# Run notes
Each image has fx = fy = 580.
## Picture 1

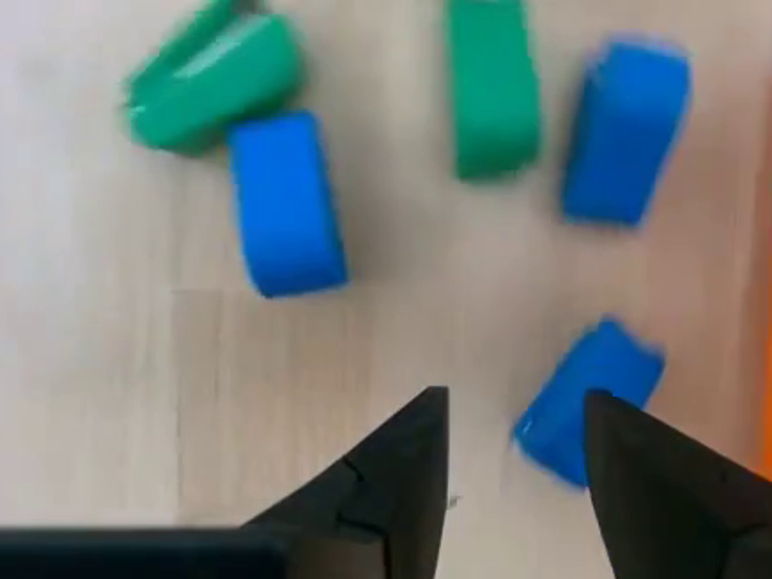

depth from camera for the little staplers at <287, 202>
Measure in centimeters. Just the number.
11.6
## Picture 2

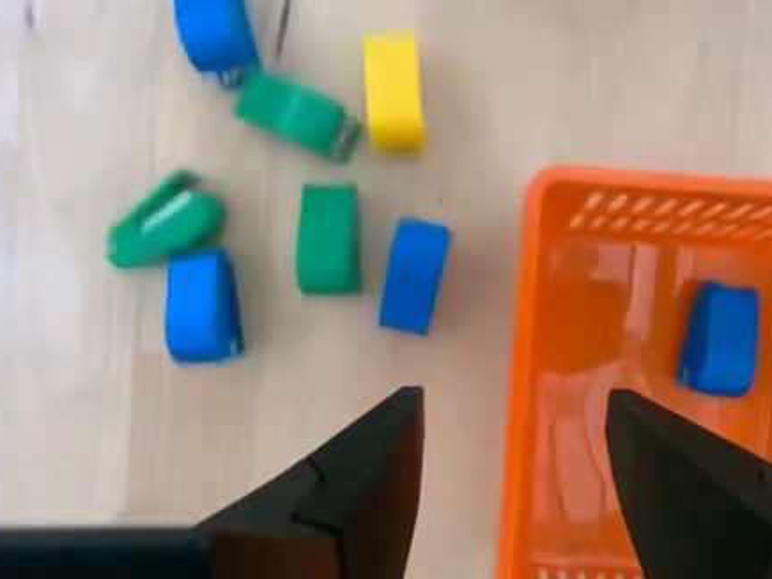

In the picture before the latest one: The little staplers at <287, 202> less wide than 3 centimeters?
yes
